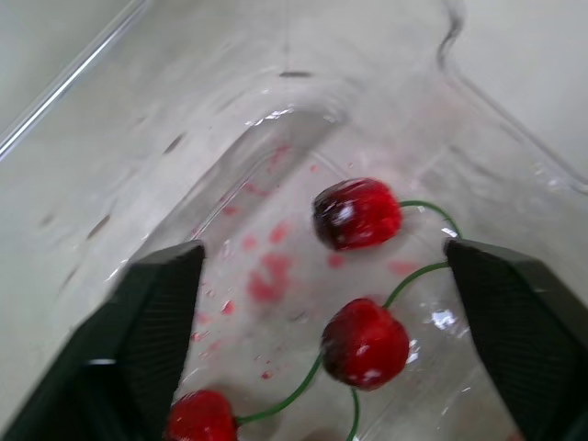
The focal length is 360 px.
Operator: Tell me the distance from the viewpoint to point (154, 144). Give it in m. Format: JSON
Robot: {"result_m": 0.141}
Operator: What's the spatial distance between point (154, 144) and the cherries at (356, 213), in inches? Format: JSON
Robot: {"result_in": 3.3}
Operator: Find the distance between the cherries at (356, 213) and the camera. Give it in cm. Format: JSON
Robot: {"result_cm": 12.5}
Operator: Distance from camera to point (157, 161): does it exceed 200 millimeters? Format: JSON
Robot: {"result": false}
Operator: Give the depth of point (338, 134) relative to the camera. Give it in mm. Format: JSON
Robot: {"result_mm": 141}
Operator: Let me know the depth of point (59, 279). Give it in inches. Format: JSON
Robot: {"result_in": 5.4}
